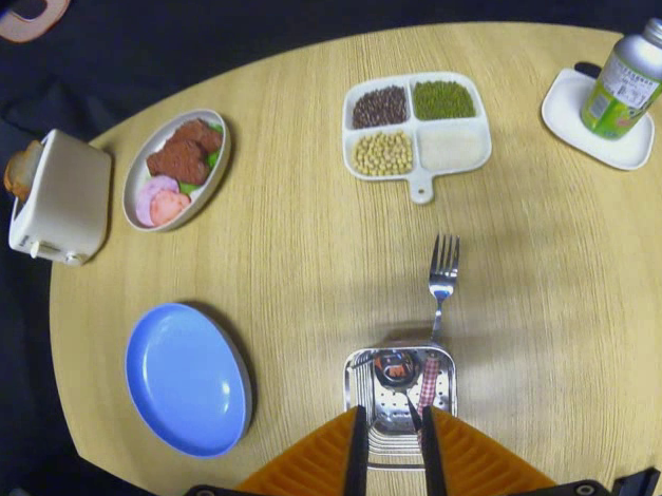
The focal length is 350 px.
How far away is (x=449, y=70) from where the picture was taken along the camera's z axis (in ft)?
1.22

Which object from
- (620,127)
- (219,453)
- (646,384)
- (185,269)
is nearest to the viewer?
(646,384)

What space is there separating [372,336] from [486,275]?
0.405 ft

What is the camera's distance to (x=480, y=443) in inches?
3.68

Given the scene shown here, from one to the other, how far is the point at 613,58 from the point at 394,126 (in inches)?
9.85

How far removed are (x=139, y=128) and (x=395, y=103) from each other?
505mm

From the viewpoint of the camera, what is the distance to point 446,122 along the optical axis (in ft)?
1.10

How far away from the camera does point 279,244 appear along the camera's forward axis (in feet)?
1.23

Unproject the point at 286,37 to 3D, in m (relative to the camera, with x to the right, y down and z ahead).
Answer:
(-0.105, -0.452, 0.531)

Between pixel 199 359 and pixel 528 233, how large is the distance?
1.262ft

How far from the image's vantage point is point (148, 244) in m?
0.45

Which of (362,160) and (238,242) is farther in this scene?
(238,242)

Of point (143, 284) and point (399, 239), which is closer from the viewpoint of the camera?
point (399, 239)

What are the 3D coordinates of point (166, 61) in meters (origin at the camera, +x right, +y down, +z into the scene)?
(-0.371, -0.452, 0.566)

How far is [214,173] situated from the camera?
1.337 feet

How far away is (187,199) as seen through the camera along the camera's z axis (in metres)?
0.43

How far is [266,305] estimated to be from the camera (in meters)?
0.36
